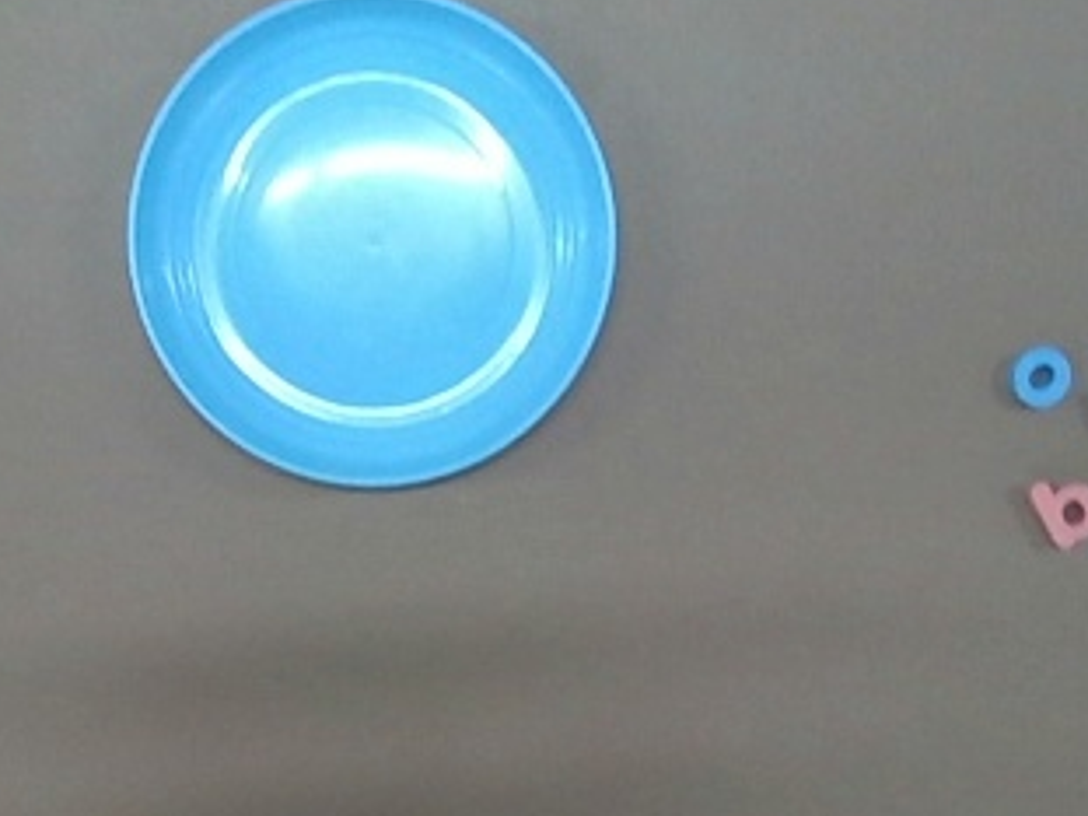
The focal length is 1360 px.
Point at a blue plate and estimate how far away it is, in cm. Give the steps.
Pixel: (372, 211)
Edges: (131, 236), (613, 236)
Size in the image = 613 - 131 = 482 px
True size ≈ 19.6 cm
Distance = focal length × true size / size in the image = 1360 × 19.6 / 482 = 55.3 cm
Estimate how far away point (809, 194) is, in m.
0.567
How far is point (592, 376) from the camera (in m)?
0.582
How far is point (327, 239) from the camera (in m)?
0.568
